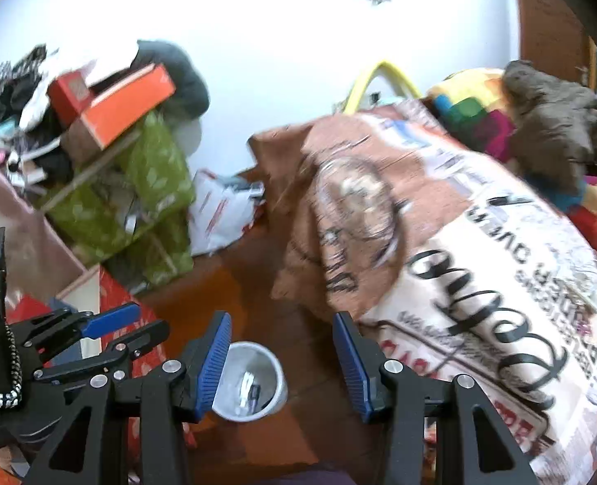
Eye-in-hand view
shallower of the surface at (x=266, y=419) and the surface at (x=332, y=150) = surface at (x=332, y=150)
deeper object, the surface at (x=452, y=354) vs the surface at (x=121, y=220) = surface at (x=121, y=220)
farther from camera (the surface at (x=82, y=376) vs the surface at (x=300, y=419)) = surface at (x=300, y=419)
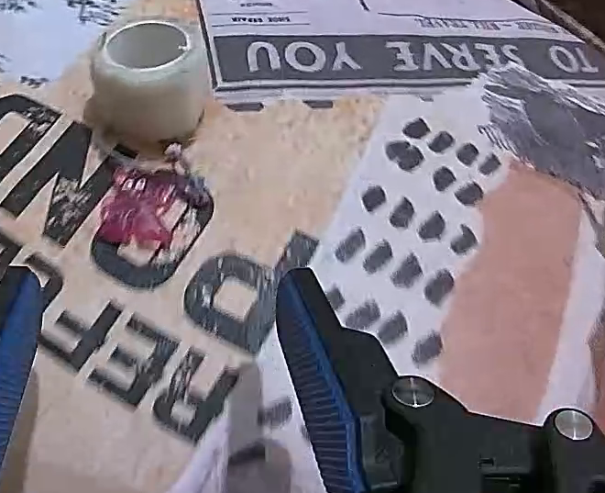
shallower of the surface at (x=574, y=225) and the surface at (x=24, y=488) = surface at (x=24, y=488)
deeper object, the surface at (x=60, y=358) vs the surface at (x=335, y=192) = surface at (x=335, y=192)
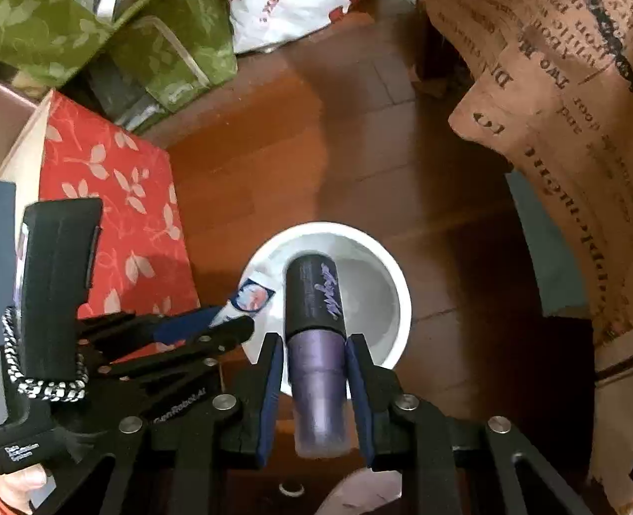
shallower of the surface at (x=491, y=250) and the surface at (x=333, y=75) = surface at (x=491, y=250)
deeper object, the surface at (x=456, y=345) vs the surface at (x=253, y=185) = surface at (x=253, y=185)
